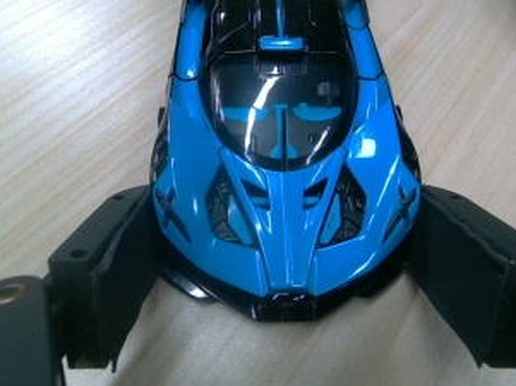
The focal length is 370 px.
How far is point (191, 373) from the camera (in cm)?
9.4
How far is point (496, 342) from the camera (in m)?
0.065
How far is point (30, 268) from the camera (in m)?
0.107
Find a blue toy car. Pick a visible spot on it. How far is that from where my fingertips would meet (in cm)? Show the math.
Where the fingertips would meet: at (277, 210), depth ~ 11.4 cm
Blue toy car: at (287, 163), depth ~ 8.0 cm
Ahead = object depth - fingertip depth = 8.0 - 11.4 = -3.4 cm
Right of the fingertips ~ -0.1 cm
Down from the fingertips ~ -1.2 cm
Total distance = sqrt(ahead**2 + right**2 + down**2) = sqrt((-3.4)**2 + (-0.1)**2 + (-1.2)**2) = 3.6 cm
